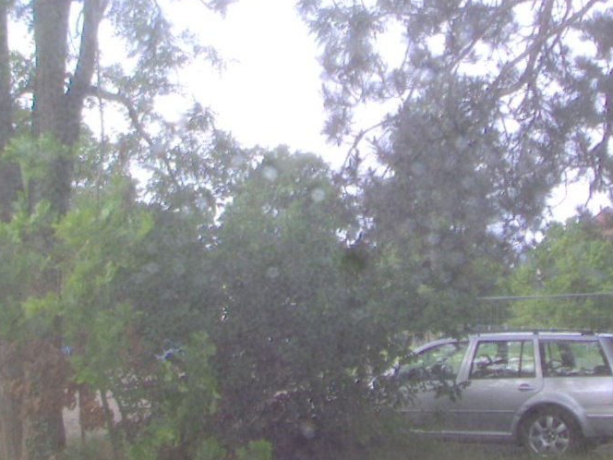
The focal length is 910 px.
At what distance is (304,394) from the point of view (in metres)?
8.15

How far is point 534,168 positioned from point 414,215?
129 cm

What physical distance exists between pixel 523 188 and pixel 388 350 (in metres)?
2.33

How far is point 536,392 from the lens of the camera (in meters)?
10.1

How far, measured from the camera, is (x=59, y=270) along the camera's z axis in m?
3.99

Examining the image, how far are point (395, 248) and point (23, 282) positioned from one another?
168 inches

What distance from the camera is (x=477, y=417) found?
10.3m

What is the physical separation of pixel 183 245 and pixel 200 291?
363mm

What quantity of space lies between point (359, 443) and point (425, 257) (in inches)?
78.8

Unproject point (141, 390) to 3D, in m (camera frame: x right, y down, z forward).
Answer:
(-0.81, 0.75, 4.35)

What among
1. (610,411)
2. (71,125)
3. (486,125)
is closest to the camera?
(71,125)

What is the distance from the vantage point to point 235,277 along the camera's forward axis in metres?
7.03

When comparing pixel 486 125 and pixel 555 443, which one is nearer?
pixel 486 125

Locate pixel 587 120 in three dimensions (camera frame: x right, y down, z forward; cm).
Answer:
(232, -85, 771)

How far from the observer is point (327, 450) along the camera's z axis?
8.29 meters

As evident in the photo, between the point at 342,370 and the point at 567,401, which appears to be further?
the point at 567,401

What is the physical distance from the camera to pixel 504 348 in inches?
455

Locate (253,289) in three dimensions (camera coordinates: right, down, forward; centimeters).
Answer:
(-38, 41, 652)

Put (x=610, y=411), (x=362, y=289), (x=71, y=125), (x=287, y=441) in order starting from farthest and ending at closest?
(x=610, y=411) → (x=362, y=289) → (x=287, y=441) → (x=71, y=125)

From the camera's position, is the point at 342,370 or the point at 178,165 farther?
the point at 178,165

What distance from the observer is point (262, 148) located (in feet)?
35.7

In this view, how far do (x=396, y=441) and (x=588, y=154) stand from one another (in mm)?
3129

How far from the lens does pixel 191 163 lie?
31.8 feet
